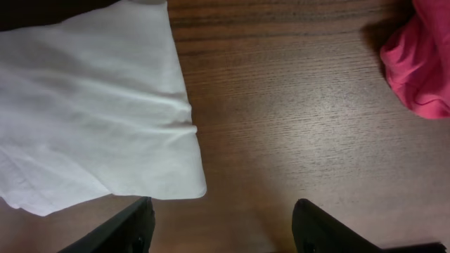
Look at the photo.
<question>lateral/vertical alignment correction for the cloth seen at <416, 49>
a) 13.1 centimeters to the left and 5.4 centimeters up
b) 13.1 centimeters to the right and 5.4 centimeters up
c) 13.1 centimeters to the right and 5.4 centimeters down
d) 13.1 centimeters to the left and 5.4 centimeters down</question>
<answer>b</answer>
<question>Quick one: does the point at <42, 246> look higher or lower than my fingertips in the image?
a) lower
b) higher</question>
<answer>a</answer>
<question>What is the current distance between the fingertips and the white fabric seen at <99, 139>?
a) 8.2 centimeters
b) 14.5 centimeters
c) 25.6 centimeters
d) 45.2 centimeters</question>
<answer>b</answer>
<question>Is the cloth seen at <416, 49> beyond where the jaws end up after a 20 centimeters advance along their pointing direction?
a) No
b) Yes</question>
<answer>a</answer>
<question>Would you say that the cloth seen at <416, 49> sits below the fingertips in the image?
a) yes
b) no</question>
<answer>b</answer>
